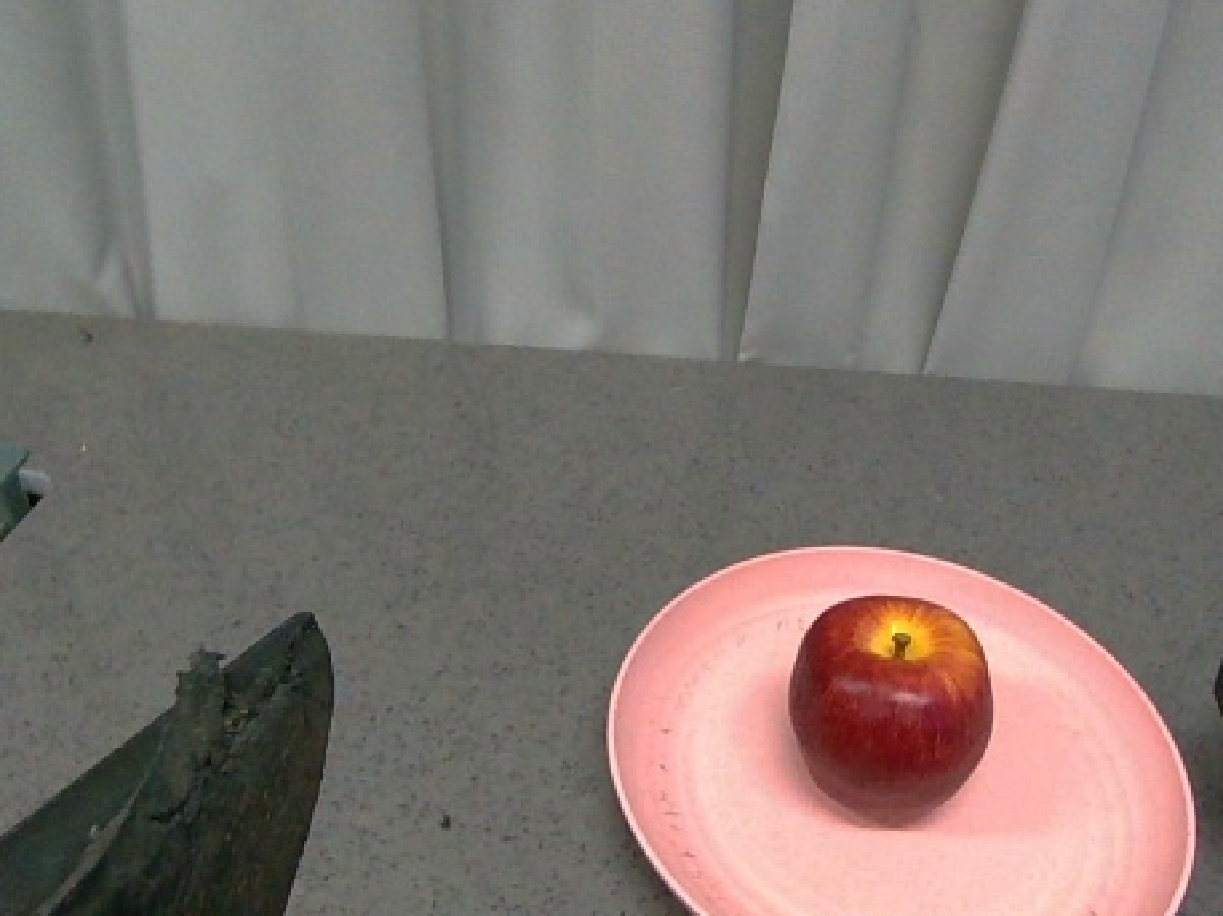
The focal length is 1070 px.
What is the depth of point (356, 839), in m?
0.404
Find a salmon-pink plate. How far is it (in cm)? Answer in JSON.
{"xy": [1026, 893], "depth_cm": 39.4}
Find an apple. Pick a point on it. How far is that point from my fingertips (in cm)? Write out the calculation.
Where the fingertips would meet: pixel (773, 647), depth ≈ 10.2 cm
Apple: pixel (890, 698), depth ≈ 38.1 cm
Ahead = object depth − fingertip depth = 38.1 − 10.2 = 27.9 cm
Right of the fingertips ≈ 7.0 cm
Down from the fingertips ≈ 6.9 cm
Distance = √(ahead² + right² + down²) = √(27.9² + 7.0² + 6.9²) = 29.6 cm
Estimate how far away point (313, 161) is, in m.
0.676
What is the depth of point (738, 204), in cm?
68.6
